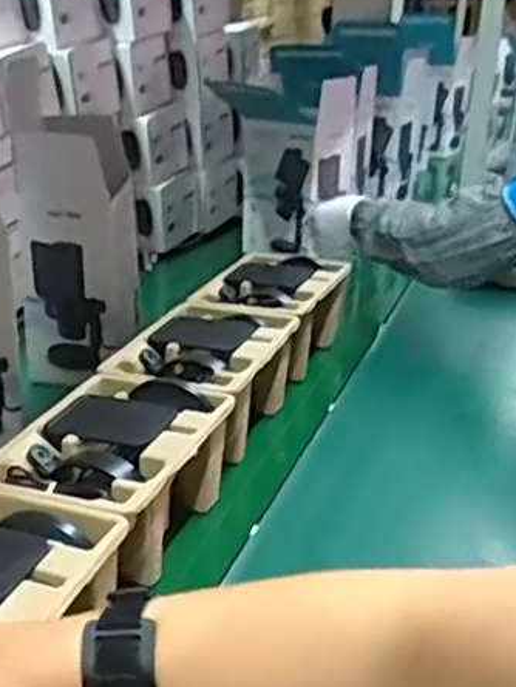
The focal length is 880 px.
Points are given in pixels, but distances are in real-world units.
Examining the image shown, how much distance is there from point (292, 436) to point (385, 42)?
97.9 centimetres

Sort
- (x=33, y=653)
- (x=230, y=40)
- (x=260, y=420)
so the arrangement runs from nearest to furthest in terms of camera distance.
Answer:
1. (x=33, y=653)
2. (x=260, y=420)
3. (x=230, y=40)

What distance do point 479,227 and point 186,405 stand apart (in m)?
0.502

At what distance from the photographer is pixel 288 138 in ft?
4.858

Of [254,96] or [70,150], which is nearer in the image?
[70,150]

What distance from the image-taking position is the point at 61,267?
1.021 metres

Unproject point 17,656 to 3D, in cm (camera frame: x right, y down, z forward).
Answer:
(-11.8, 15.4, 41.1)

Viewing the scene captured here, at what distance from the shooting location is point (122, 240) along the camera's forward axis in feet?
3.515

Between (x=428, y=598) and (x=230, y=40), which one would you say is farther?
(x=230, y=40)

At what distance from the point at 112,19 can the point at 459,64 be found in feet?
3.709

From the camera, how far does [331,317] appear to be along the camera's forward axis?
3.863ft

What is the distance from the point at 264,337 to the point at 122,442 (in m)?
0.261

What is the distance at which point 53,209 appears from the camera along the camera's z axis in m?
1.009

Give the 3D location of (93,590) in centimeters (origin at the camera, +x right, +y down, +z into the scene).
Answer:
(-10.7, 16.1, 55.7)

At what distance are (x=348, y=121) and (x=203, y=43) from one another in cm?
34.5

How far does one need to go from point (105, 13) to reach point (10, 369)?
896 millimetres

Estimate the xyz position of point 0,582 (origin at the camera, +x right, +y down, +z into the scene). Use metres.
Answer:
(-0.161, 0.150, 0.530)

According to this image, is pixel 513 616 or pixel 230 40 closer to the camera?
pixel 513 616

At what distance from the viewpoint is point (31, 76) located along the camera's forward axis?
111.8 cm

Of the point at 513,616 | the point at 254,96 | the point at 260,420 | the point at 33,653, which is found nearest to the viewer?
the point at 513,616

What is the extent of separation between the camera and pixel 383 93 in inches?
71.27

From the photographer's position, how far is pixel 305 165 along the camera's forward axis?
5.023 ft

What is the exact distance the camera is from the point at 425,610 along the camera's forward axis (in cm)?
38.6
